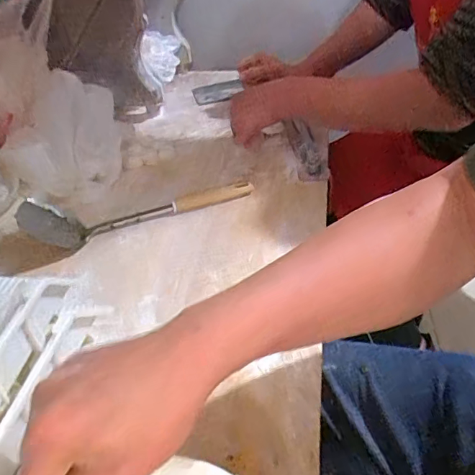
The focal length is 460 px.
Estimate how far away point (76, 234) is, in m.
0.634
